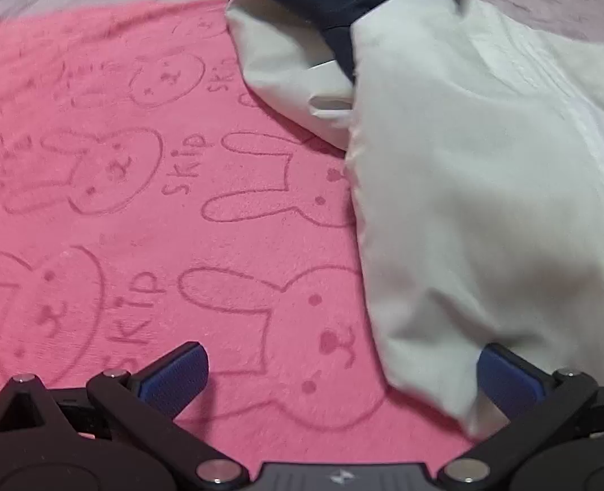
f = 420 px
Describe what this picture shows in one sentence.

A crumpled white piece of fabric lies on a soft pink cloth patterned with rabbit faces and the word "Skip".

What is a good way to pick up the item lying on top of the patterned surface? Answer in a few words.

Gently pinch a loose fold.

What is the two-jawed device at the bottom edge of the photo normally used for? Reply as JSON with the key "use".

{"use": "grasping and holding objects"}

How much larger is the depth of point 124,48 than that of the pink rabbit-print towel at 88,197?

10.7 centimeters

What is the true 3D distance from point 446,322 to point 124,48?

35.0 centimeters

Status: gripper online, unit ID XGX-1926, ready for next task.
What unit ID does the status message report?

The unit ID is XGX-1926.

